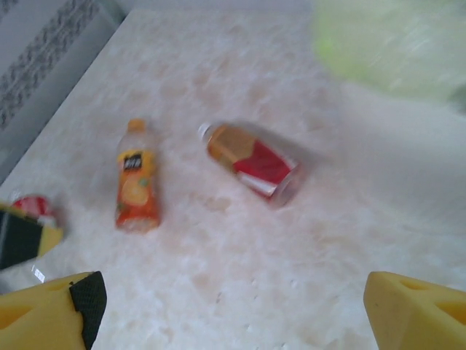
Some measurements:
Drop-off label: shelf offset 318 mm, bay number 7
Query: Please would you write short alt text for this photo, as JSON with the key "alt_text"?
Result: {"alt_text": "Two drink bottles lying on a mottled pale floor, with yellow gripper fingers at the lower edge and a blurred white object on the right."}
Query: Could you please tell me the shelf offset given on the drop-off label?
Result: The shelf offset on the label is 318 mm.
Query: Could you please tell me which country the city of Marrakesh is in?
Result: Morocco
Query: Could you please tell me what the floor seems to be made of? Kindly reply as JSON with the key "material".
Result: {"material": "stone or stone-effect tile"}
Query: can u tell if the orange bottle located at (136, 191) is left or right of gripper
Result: To reach the orange bottle located at (136, 191), the hand has to go left.
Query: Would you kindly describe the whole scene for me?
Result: A slightly blurry view looks down at a pale, mottled floor with a couple of drink bottles lying on it. A large whitish object with a yellow-green top is on the right, and a red and white item is partly visible on the left. Yellow gripper parts show along the lower edge.
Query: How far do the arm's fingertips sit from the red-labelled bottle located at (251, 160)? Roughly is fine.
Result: The separation between the fingertips and the red-labelled bottle located at (251, 160) measures 30 centimetres.
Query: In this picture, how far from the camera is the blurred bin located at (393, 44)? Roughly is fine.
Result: In camera coordinates, the blurred bin located at (393, 44) has a depth of 14 centimetres.
